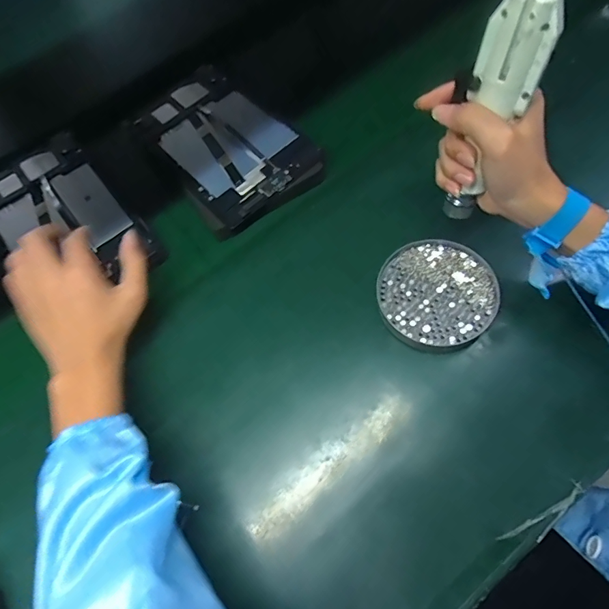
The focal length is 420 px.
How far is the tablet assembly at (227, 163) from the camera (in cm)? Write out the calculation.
Endpoints: (179, 82), (279, 206)
Physical size ≈ 20.0 cm
Size in pixels = √((279 - 179)² + (206 - 82)²) = 159 px
Depth = focal length × physical size / size in pixels = 420 × 20.0 / 159 = 52.8 cm
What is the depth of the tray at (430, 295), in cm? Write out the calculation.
Endpoints: (375, 292), (500, 292)
Physical size ≈ 12.6 cm
Size in pixels = 500 - 375 = 125 px
Depth = focal length × physical size / size in pixels = 420 × 12.6 / 125 = 42.3 cm
